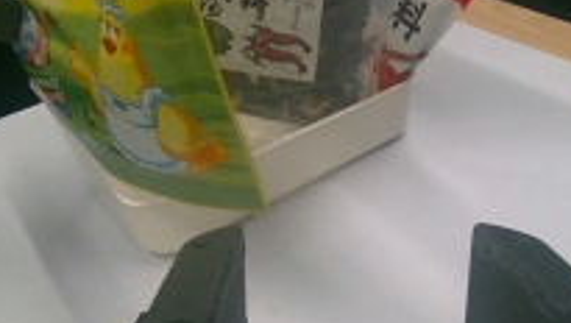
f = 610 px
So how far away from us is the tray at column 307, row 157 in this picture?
Roughly 396 mm

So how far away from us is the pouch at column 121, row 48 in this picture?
Roughly 247 mm

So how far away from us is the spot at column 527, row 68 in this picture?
Roughly 505 mm

